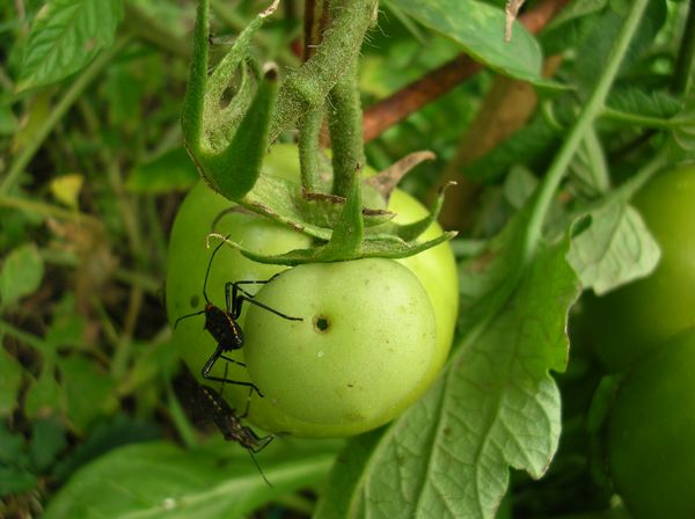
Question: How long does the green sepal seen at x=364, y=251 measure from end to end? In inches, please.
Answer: 1.8 inches

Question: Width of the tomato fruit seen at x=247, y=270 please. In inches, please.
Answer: 2.3 inches

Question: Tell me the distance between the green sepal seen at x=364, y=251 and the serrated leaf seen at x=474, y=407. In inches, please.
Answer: 2.7 inches

